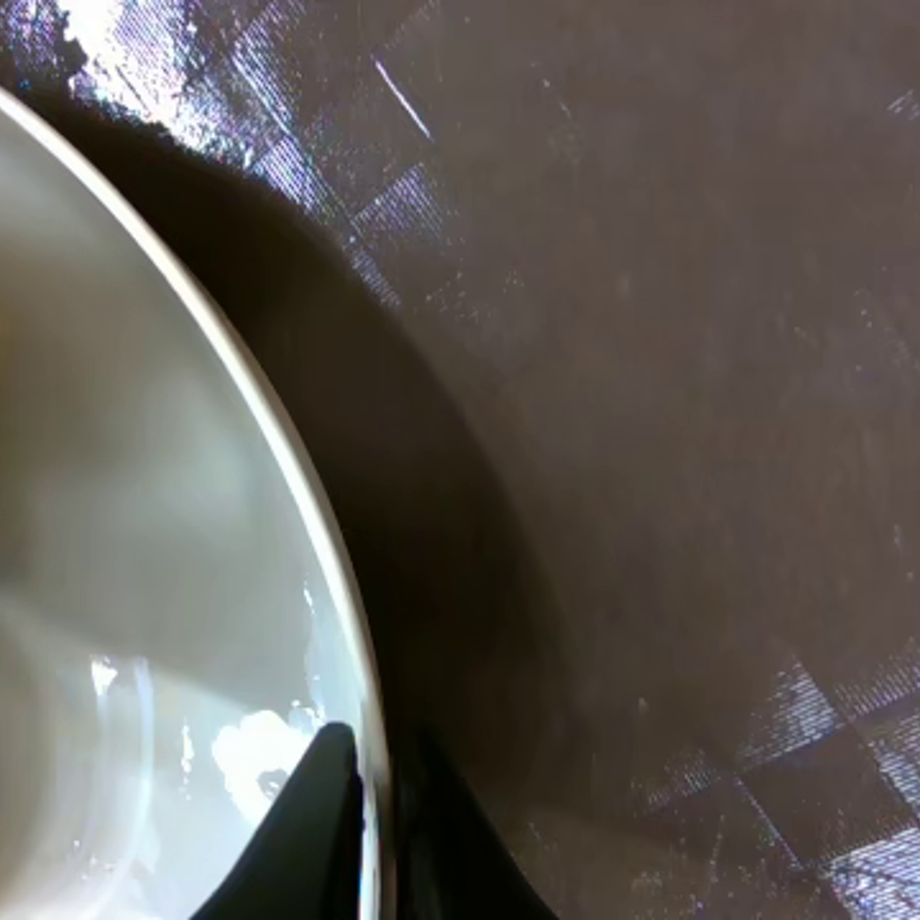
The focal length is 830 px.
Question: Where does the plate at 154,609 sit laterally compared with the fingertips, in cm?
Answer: Left 2.9 centimetres.

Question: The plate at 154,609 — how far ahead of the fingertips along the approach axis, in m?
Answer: 0.020 metres.

